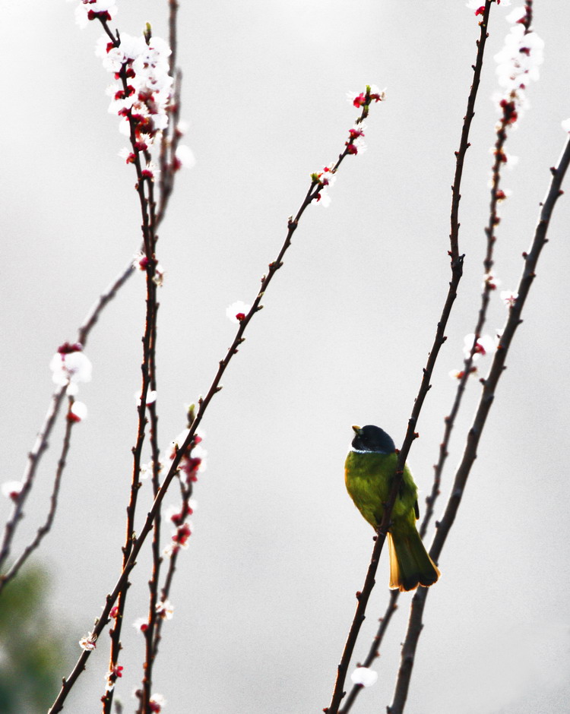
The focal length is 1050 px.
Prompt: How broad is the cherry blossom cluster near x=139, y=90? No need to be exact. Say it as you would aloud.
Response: Seven centimetres

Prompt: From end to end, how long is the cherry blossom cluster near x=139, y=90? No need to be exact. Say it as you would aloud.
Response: Sixteen centimetres

